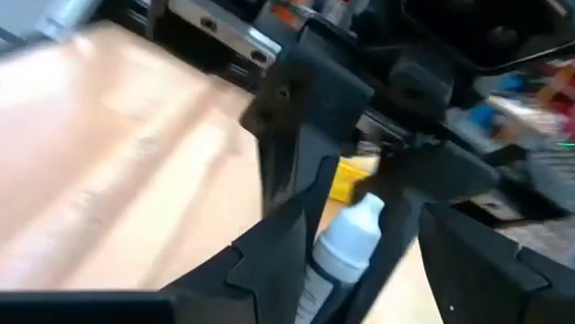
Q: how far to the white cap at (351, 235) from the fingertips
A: About 0.008 m.
